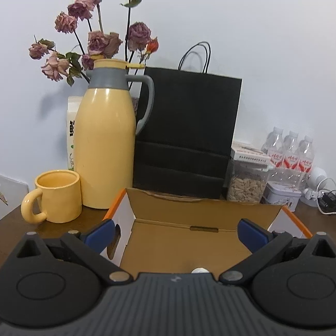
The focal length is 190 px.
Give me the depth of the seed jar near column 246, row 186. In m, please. 0.477
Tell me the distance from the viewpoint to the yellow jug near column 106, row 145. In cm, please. 36.0
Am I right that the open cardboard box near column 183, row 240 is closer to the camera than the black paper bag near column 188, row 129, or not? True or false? True.
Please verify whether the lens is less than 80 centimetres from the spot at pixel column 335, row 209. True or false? True.
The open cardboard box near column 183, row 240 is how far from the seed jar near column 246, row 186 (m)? 0.246
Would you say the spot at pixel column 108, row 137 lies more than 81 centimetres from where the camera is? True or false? False.
